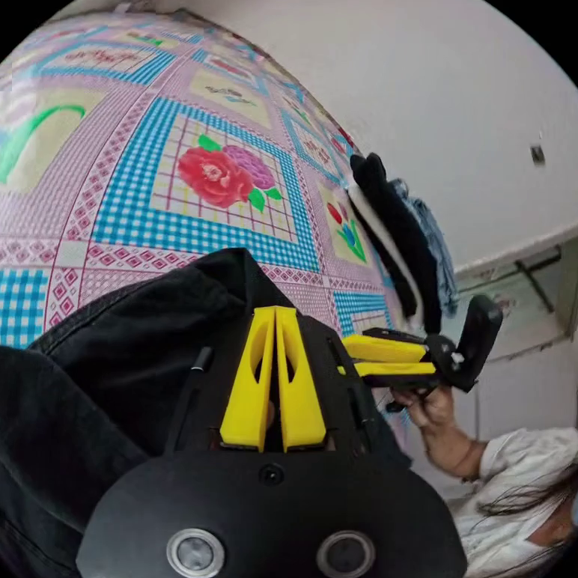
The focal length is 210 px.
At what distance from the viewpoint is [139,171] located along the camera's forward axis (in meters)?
0.142

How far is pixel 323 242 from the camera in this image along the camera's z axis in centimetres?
32.4

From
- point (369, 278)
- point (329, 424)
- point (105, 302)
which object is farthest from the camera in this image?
point (369, 278)

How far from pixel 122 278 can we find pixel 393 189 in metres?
0.531

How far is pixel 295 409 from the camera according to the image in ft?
0.216

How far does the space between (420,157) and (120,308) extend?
1176mm

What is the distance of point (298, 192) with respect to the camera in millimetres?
324

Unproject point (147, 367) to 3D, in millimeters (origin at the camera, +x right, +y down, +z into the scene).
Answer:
(-76, 40, 91)

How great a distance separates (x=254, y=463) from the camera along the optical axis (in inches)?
1.71

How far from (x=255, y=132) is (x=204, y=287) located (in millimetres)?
328

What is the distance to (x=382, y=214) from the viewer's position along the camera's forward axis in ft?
1.552

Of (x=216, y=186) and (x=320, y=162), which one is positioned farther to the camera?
(x=320, y=162)

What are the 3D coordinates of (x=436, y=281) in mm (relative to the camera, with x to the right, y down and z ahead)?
(400, -31, 493)

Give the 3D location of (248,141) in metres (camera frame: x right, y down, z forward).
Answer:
(-0.059, -0.230, 0.282)

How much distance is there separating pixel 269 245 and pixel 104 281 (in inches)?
6.38

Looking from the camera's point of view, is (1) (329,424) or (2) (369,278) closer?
(1) (329,424)

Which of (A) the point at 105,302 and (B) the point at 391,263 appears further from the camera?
(B) the point at 391,263

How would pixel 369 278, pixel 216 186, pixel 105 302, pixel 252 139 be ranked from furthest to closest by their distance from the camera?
1. pixel 369 278
2. pixel 252 139
3. pixel 216 186
4. pixel 105 302

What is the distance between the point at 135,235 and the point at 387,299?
0.509 metres

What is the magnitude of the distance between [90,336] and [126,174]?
5.55 inches

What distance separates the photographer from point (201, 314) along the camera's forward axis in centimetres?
12.1

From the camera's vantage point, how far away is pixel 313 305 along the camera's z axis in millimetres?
248

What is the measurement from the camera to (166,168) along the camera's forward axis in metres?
0.164
